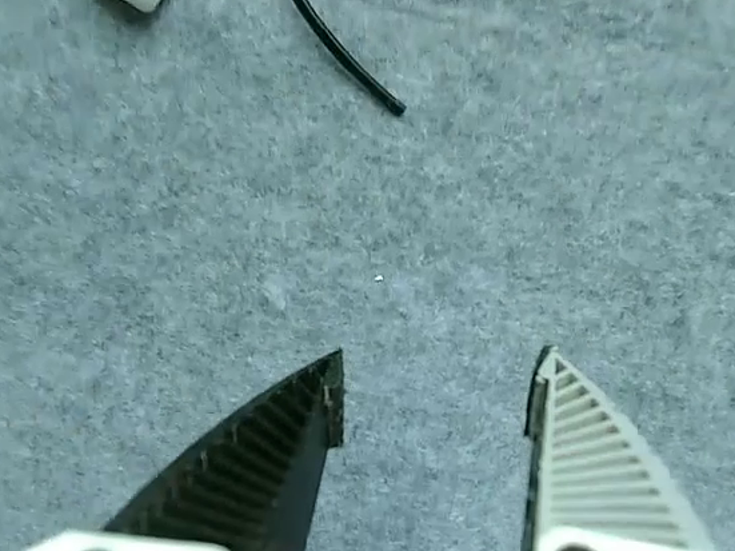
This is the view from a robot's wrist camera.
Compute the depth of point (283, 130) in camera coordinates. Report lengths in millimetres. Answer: Depth: 228 millimetres.
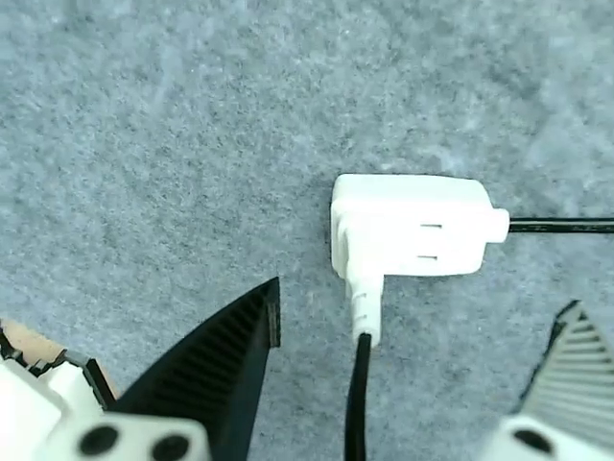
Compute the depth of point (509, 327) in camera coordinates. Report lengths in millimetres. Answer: Depth: 174 millimetres.
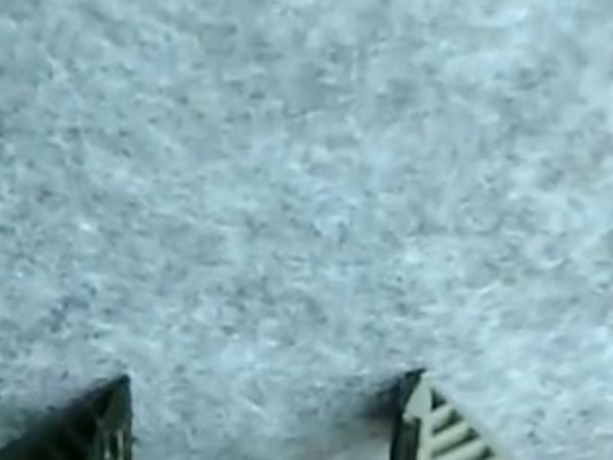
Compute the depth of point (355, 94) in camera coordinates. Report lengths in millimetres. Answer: Depth: 121 millimetres.
